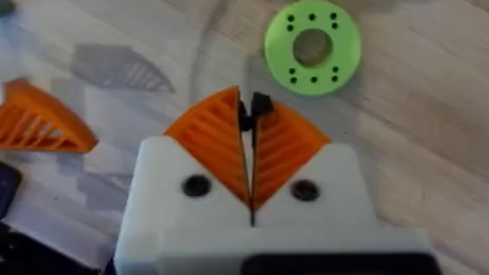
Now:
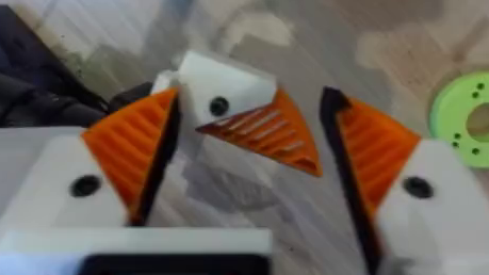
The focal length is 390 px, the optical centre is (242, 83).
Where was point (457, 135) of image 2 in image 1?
[292, 71]
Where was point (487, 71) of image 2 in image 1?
[293, 2]
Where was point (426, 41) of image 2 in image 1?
out of view
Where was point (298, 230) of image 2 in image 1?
hidden
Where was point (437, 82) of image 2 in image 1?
[259, 27]
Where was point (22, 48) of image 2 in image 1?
out of view
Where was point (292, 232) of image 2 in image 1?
hidden
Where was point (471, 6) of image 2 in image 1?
out of view
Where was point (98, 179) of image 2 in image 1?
on the gripper
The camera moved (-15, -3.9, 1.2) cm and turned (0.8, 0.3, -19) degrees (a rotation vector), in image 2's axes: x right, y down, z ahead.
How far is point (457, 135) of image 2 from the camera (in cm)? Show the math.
Same point in image 1: (292, 71)
Lens distortion: small
With the camera's turn undone = (292, 71) rotated by (-0.8, -0.3, 19) degrees = (290, 93)
Parallax in x = 290 - 457 = -167 px
Pixels from centre = 290 - 242 = 48 px
Depth = (focal length * move right - pixels from centre * move ahead) / parallax = (390 * (-15) - 48 * 1.2) / (-167) = (-5850 - 57.6) / (-167) = -5907.6 / (-167) = 35.4 cm
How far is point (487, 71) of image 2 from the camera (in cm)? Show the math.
Same point in image 1: (293, 2)
Lens distortion: small
With the camera's turn undone = (293, 2) rotated by (-0.8, -0.3, 19) degrees = (313, 28)
Parallax in x = 313 - 487 = -174 px
Pixels from centre = 313 - 242 = 71 px
Depth = (focal length * move right - pixels from centre * move ahead) / parallax = (390 * (-15) - 71 * 1.2) / (-174) = (-5850 - 85.2) / (-174) = -5935.2 / (-174) = 34.1 cm
